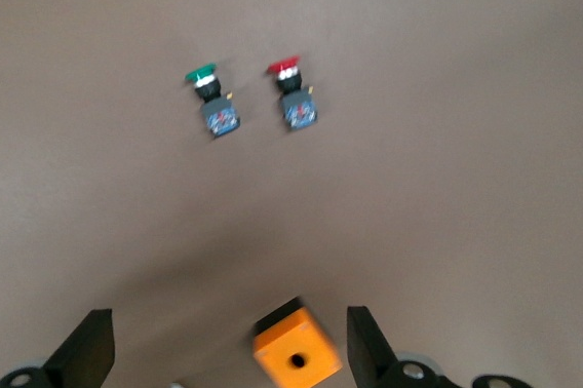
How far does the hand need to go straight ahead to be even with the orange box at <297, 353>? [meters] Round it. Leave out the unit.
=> 0.28
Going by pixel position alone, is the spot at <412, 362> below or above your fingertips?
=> below
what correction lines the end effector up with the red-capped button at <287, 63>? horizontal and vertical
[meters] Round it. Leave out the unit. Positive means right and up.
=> (0.05, 0.15)
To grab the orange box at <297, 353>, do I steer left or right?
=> right
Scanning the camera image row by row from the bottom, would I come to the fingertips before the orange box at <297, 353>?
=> no
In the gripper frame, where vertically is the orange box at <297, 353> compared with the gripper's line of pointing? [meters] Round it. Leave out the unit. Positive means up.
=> -0.19
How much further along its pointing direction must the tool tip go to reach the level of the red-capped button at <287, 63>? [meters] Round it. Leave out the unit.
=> 0.30
